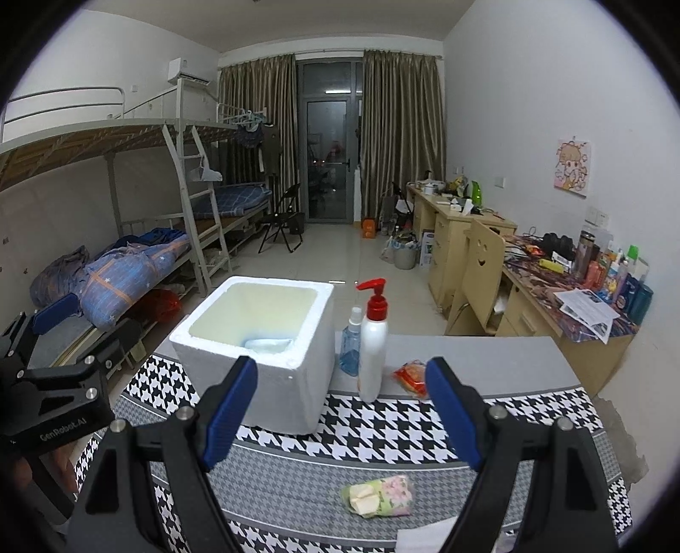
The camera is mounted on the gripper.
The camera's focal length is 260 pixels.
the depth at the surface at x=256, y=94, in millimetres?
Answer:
2863 millimetres
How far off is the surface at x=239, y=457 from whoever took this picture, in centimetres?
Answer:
28.7 centimetres
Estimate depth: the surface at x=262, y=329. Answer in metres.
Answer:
0.424 metres
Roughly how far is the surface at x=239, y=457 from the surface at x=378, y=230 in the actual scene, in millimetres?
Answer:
3513 millimetres
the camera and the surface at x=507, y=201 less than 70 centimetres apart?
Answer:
no
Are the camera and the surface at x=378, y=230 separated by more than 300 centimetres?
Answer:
yes
